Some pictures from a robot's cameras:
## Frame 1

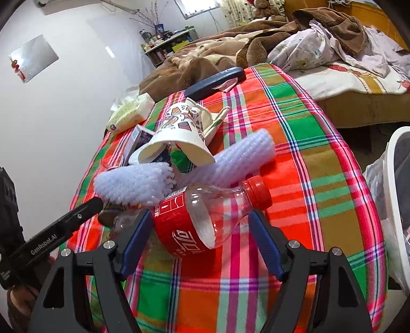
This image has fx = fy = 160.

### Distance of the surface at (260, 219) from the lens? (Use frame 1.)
9.6 centimeters

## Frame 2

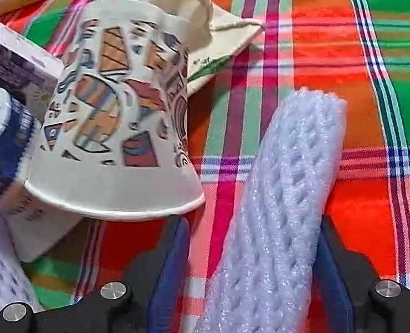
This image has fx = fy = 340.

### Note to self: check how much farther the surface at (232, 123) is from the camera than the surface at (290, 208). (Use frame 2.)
5.1 centimeters

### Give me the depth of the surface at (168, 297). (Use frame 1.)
12.0 centimeters

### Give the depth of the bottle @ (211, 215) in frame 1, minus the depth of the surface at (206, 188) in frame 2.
-3.4 centimeters

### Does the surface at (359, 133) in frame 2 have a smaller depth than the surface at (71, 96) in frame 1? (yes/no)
yes

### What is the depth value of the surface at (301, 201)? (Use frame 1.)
13.1 centimeters

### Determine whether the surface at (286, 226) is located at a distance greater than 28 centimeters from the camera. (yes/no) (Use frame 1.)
no

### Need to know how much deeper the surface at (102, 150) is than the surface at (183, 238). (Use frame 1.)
31.5 centimeters

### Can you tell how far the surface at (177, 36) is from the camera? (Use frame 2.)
12.5 centimeters

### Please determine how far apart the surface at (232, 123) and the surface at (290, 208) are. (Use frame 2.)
6.4 centimeters

